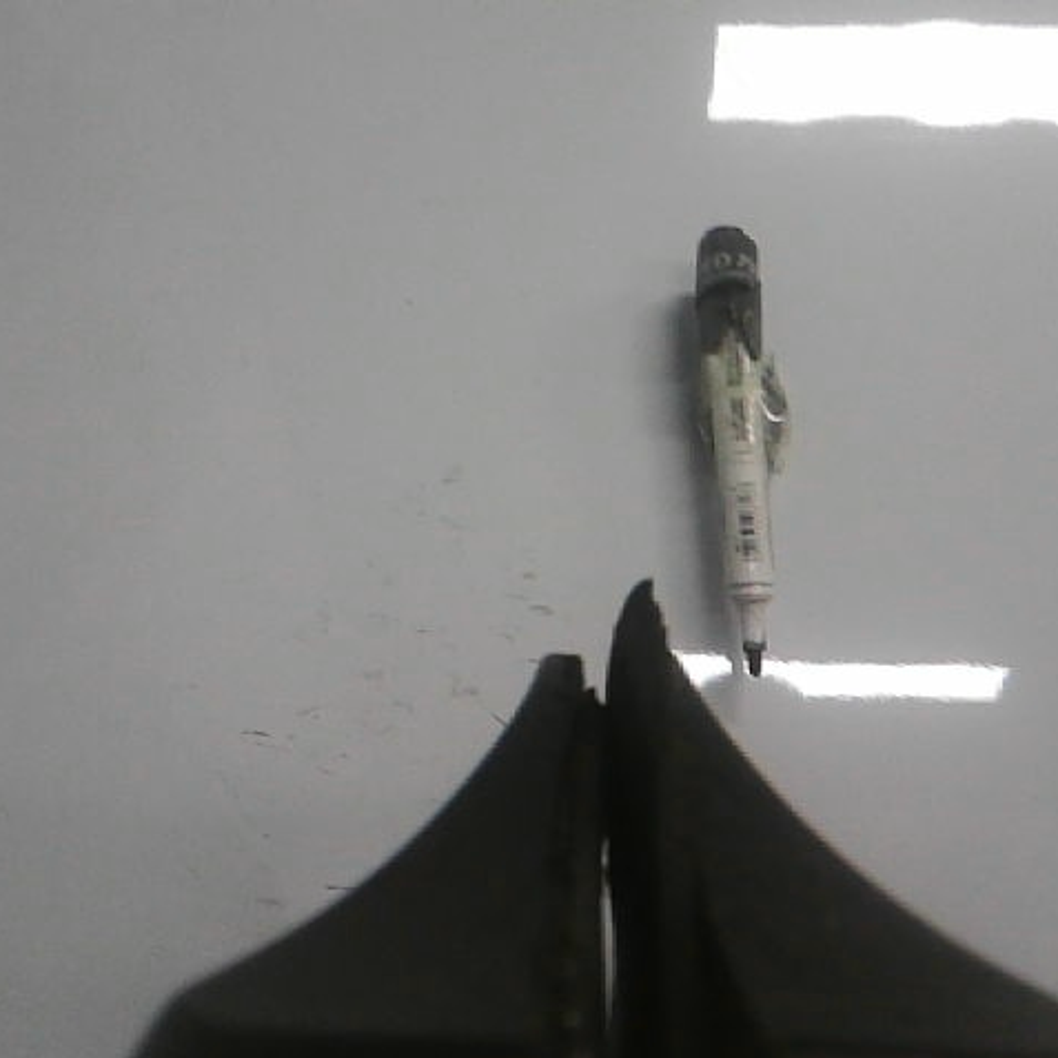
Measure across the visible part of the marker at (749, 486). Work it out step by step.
True span ≈ 13.4 cm
Endpoints: (732, 226), (762, 662)
Span in the image = √((762 − 732)² + (662 − 226)²) = 437 px
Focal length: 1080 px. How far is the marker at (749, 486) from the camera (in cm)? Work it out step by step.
Depth = focal length × true span ÷ span in the image = 1080 × 13.4 ÷ 437 = 33.1 cm
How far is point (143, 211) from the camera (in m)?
0.36
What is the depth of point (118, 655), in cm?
33.1
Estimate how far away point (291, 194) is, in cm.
36.3
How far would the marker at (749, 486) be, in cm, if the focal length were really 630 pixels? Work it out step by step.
Depth = focal length × true span ÷ span in the image = 630 × 13.4 ÷ 437 = 19.3 cm
